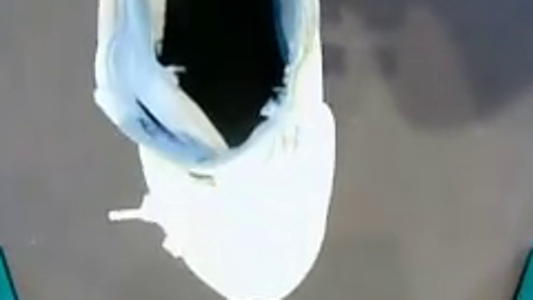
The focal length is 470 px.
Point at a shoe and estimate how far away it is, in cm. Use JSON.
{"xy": [207, 12], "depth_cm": 22.3}
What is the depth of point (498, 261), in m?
0.311
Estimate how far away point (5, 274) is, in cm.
33.0
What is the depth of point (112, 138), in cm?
28.7
